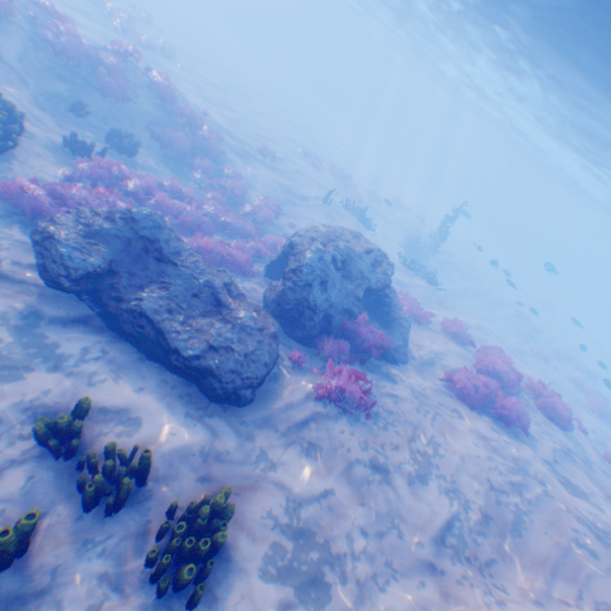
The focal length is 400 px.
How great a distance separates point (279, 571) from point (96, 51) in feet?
60.9

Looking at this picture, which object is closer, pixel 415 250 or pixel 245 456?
pixel 245 456

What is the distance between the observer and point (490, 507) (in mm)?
8178

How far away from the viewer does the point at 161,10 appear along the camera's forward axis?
39.9 metres

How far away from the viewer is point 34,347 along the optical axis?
6911 millimetres

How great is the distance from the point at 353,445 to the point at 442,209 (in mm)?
57781

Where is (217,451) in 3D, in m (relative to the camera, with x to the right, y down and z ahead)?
(-1.38, 2.30, 6.83)

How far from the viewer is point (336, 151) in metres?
39.6

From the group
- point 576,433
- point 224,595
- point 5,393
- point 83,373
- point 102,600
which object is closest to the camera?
point 102,600

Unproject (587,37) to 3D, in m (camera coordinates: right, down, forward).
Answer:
(11.15, -10.59, 14.25)

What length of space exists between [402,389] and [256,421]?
409 cm

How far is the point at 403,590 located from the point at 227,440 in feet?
11.3

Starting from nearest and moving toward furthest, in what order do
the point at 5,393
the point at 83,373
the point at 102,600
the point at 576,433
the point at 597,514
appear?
the point at 102,600 → the point at 5,393 → the point at 83,373 → the point at 597,514 → the point at 576,433

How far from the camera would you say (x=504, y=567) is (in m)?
7.18

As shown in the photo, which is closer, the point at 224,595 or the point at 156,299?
the point at 224,595

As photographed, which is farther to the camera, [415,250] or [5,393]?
[415,250]

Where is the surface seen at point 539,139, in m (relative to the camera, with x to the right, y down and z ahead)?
(23.01, -16.33, 36.65)

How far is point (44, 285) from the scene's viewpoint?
26.4ft

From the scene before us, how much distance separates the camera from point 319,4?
65.9 metres

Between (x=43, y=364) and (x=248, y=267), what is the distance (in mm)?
6777

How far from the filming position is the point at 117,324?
7.74 m

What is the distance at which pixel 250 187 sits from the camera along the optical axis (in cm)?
1965

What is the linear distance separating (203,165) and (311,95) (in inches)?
2512
